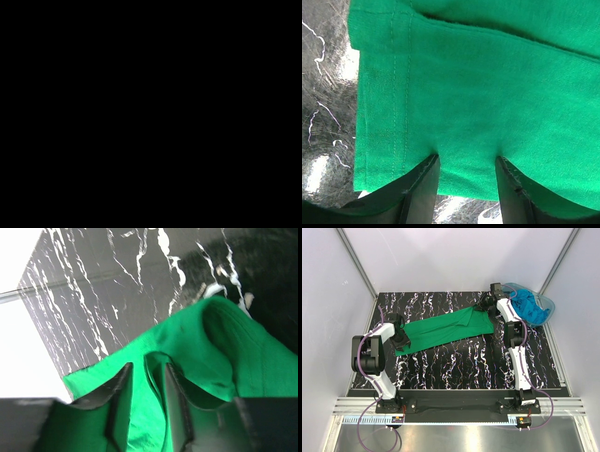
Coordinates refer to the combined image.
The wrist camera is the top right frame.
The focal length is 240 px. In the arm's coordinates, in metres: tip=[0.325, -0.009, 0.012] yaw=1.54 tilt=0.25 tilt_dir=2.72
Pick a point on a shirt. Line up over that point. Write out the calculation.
Shirt: pixel (518, 73)
Where the gripper would land: (465, 158)
Offset right in the image ≈ 0.025 m
Offset up in the image ≈ 0.058 m
Image right, in the arm's axes = (cos(yaw), sin(yaw)) = (cos(1.54), sin(1.54)) = (0.031, 1.000)
Image up, in the arm's axes = (-sin(yaw), cos(yaw)) = (-1.000, 0.031)
Move = offset right × image right + offset up × image up = 0.025 × (0.031, 1.000) + 0.058 × (-1.000, 0.031) = (-0.057, 0.027) m
Target = tip + move = (0.325, -0.009) + (-0.057, 0.027) = (0.268, 0.018) m
Length of the move = √((-0.057)² + 0.027²) = 0.063 m
Lined up before moving (within 0.02 m)? 0.063 ≥ 0.02, so no
